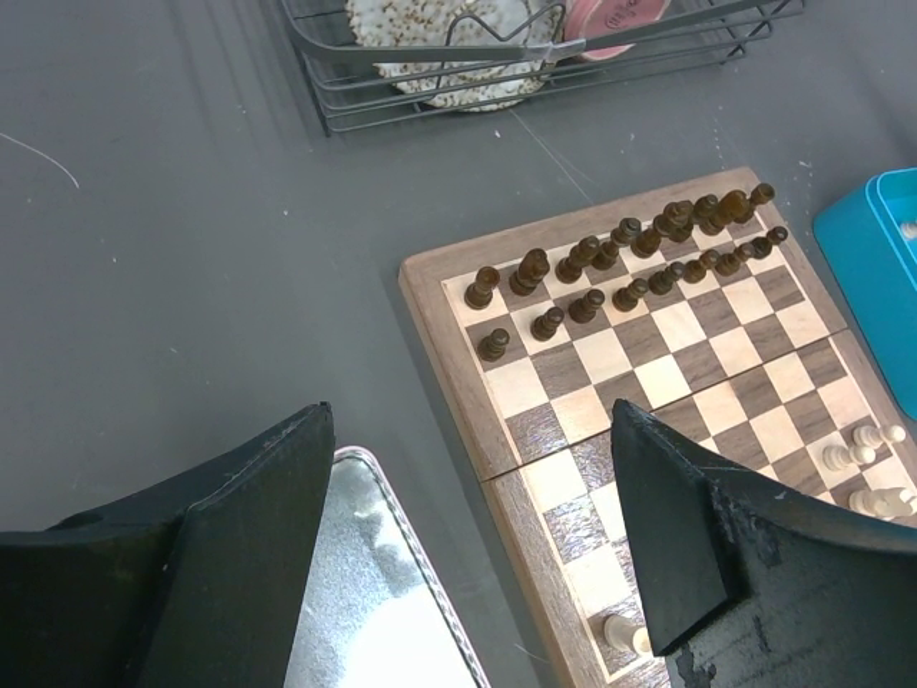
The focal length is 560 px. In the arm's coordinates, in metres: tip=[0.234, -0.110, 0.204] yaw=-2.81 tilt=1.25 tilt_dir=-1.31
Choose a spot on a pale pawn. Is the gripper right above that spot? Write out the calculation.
Pale pawn: at (836, 457)
Spot straight below the gripper: (407, 495)
Error right in the image ≈ 0.271 m
Error up in the image ≈ 0.024 m
Image right, in the arm's axes = (cos(yaw), sin(yaw)) = (cos(-2.81), sin(-2.81)) = (-0.946, -0.326)
Image up, in the arm's axes = (-sin(yaw), cos(yaw)) = (0.326, -0.946)
Move = error right · image right + error up · image up = 0.271 · (-0.946, -0.326) + 0.024 · (0.326, -0.946) = (-0.249, -0.111) m
New position = tip + move = (0.234, -0.110) + (-0.249, -0.111) = (-0.015, -0.221) m
Distance to move = √((-0.249)² + (-0.111)²) = 0.273 m
Lined up (within 0.02 m)? 0.273 ≥ 0.02, so no
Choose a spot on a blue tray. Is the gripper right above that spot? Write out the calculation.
Blue tray: at (870, 257)
Spot straight below the gripper: (407, 495)
Error right in the image ≈ 0.335 m
Error up in the image ≈ 0.173 m
Image right, in the arm's axes = (cos(yaw), sin(yaw)) = (cos(-2.81), sin(-2.81)) = (-0.946, -0.326)
Image up, in the arm's axes = (-sin(yaw), cos(yaw)) = (0.326, -0.946)
Move = error right · image right + error up · image up = 0.335 · (-0.946, -0.326) + 0.173 · (0.326, -0.946) = (-0.261, -0.273) m
New position = tip + move = (0.234, -0.110) + (-0.261, -0.273) = (-0.027, -0.383) m
Distance to move = √((-0.261)² + (-0.273)²) = 0.378 m
Lined up (within 0.02 m)? 0.378 ≥ 0.02, so no
